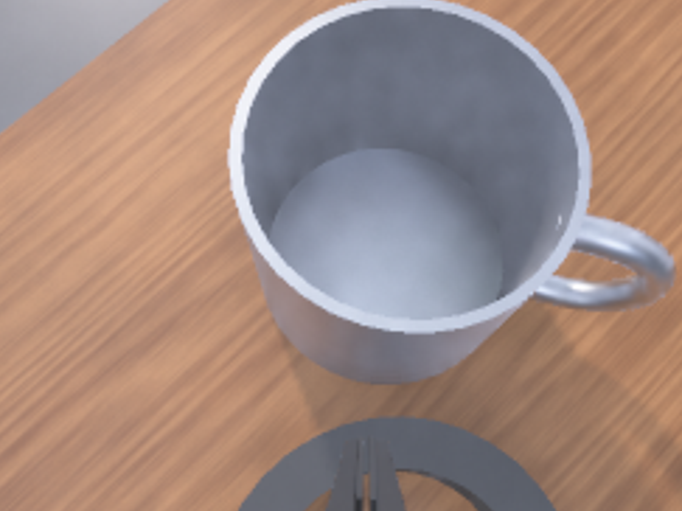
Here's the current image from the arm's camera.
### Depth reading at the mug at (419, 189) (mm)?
256 millimetres

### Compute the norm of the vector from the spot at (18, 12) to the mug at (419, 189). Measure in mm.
161 millimetres

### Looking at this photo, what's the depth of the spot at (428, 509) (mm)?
224 millimetres

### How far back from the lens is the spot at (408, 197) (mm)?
255 millimetres

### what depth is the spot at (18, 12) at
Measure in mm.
280 millimetres

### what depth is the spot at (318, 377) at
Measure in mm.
237 millimetres

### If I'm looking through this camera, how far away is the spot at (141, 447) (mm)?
229 millimetres

